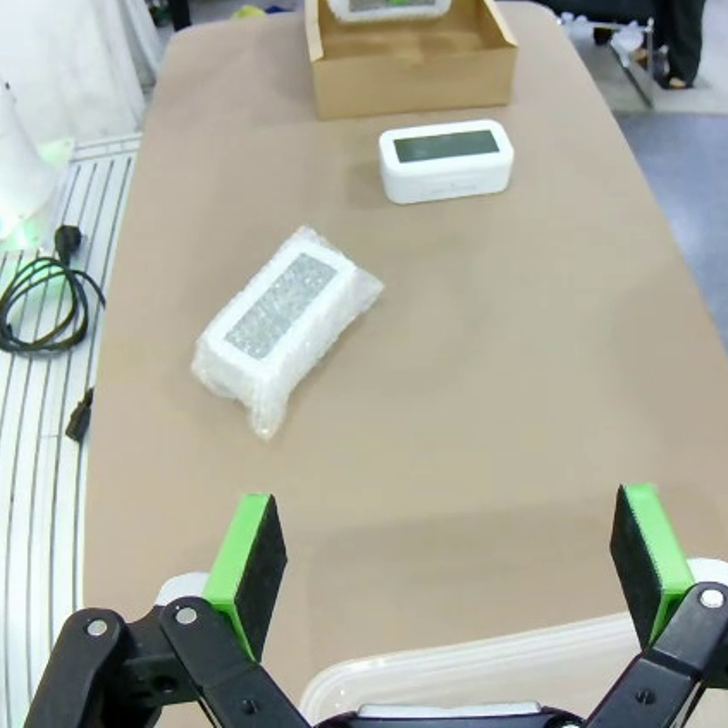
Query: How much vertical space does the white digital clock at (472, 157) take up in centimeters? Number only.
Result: 4.6
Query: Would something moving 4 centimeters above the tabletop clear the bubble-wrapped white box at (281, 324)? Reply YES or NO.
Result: NO
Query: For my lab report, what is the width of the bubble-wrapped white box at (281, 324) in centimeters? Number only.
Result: 8.7
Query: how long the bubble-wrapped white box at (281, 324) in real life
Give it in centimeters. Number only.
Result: 15.8
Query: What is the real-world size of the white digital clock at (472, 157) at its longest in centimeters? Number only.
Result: 13.8
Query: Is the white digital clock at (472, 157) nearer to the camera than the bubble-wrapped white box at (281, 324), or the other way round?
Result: bubble-wrapped white box
